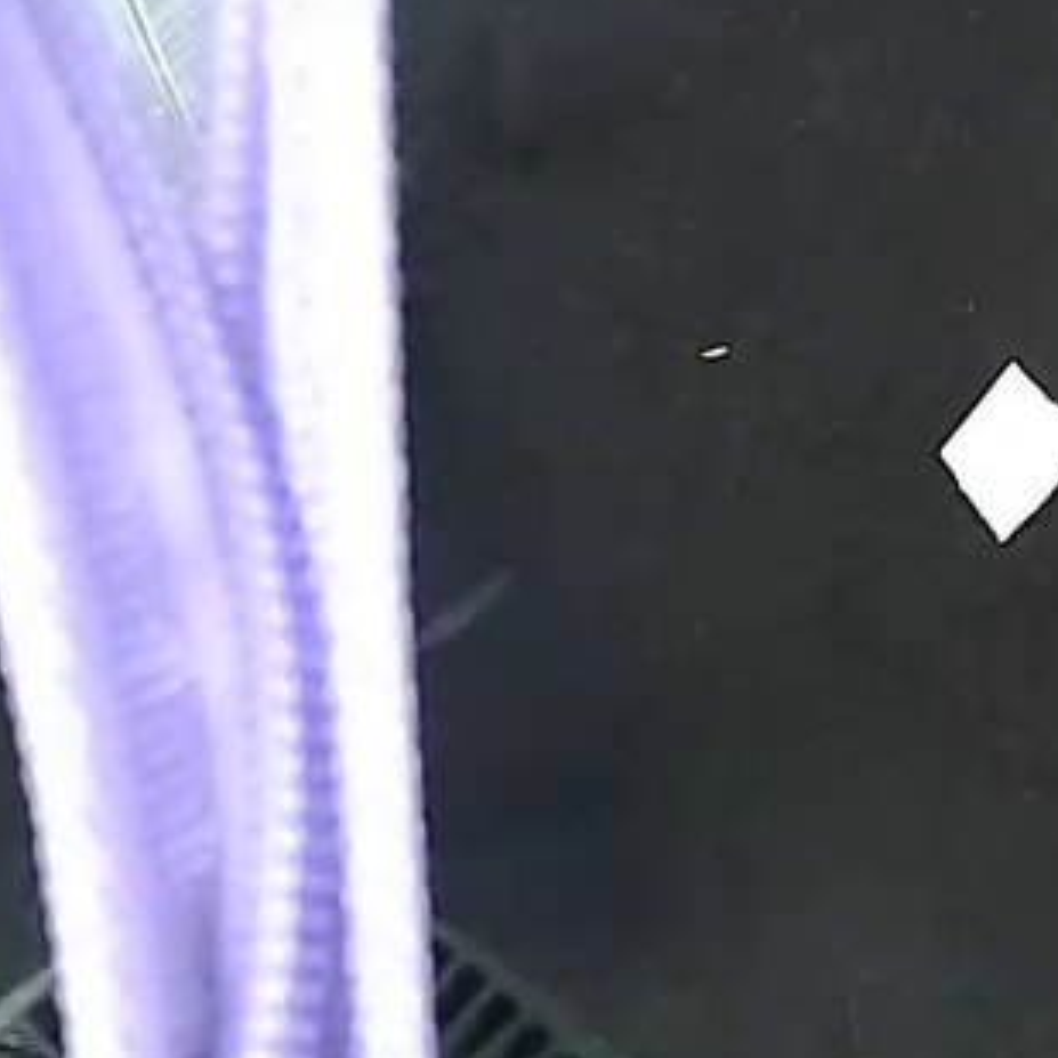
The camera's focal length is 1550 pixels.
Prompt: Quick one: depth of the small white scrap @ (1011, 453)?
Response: 10.8 inches

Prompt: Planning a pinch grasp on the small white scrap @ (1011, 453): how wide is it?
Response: 0.9 inches

